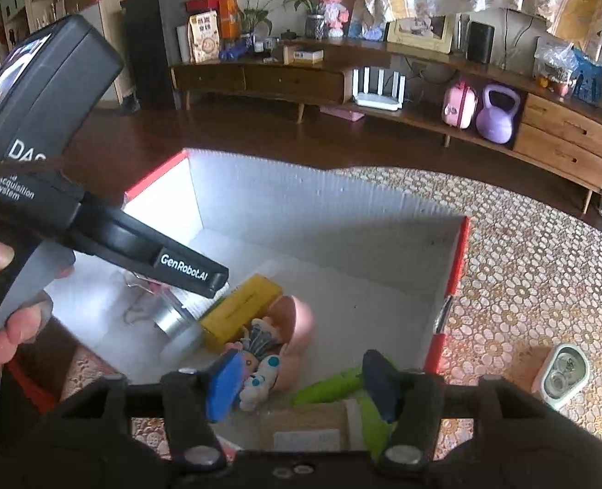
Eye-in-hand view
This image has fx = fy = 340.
the patterned table @ <541, 285> camera distance: 319 mm
pixel <403, 162> / pixel <392, 257> distance: 1327 mm
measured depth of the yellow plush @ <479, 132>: Not in frame
camera range to the small doll @ <261, 372>: 229 mm
